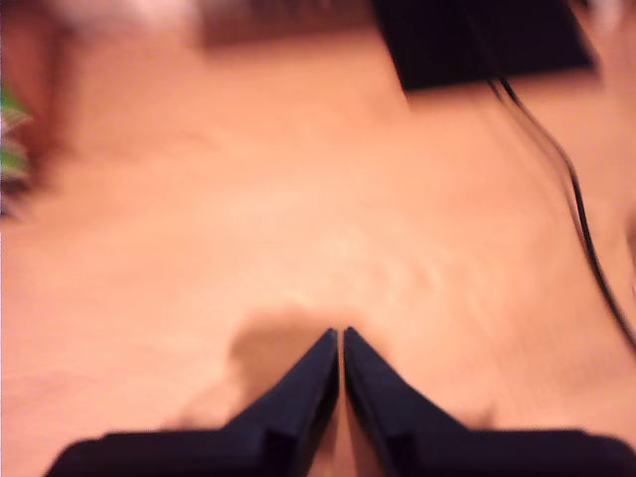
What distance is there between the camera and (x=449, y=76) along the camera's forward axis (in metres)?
0.41

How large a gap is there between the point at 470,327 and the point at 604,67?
299 millimetres

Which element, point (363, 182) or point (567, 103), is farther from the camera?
point (567, 103)

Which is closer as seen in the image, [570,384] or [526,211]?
[570,384]

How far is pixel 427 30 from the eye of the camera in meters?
0.43

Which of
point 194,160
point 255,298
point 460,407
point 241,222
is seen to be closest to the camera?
point 460,407

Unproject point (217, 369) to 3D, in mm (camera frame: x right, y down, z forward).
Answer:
(-71, 77, 283)

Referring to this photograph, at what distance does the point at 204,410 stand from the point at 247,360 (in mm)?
38

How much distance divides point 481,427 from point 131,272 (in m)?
0.25

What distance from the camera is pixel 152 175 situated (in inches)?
14.06

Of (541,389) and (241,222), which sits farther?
(241,222)

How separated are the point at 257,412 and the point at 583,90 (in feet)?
1.42

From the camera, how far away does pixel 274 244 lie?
0.33 m

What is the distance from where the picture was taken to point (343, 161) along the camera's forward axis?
365 millimetres

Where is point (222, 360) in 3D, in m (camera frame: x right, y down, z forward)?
(-0.068, 0.072, 0.286)

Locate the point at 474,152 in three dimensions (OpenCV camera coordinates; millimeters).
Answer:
(119, -78, 369)

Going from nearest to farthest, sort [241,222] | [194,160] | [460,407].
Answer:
[460,407] → [241,222] → [194,160]

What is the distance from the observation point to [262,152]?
0.37m

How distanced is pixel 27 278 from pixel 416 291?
270 millimetres

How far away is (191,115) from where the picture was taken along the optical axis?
38.8 cm

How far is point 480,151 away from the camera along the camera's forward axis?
1.213 ft

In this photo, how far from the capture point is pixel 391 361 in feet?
0.94

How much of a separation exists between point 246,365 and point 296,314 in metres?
0.04
